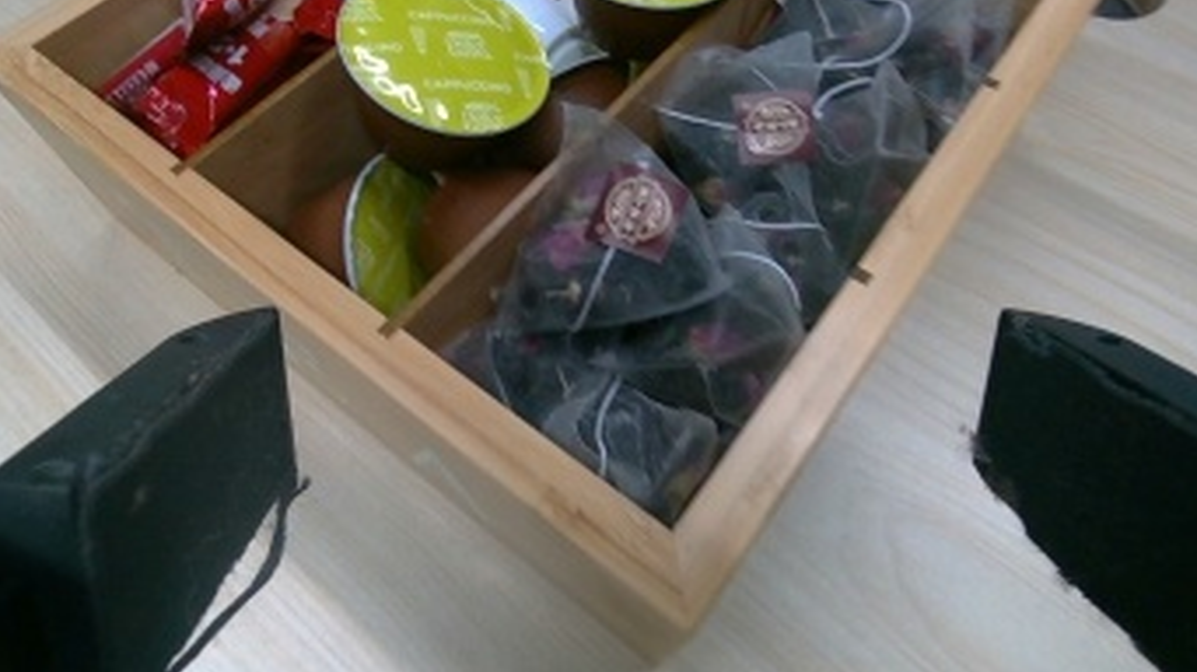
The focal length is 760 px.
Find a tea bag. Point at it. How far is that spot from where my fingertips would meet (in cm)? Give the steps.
Where the fingertips would meet: at (625, 330), depth ~ 11.2 cm
Tea bag: at (614, 260), depth ~ 17.3 cm
Forward = object depth - fingertip depth = 17.3 - 11.2 = 6.1 cm
Right of the fingertips ~ 0.2 cm
Down from the fingertips ~ -1.2 cm
Total distance = sqrt(forward**2 + right**2 + down**2) = sqrt(6.1**2 + 0.2**2 + (-1.2)**2) = 6.2 cm
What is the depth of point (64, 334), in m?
0.241
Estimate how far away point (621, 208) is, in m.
0.173
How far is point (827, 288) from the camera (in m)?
0.197
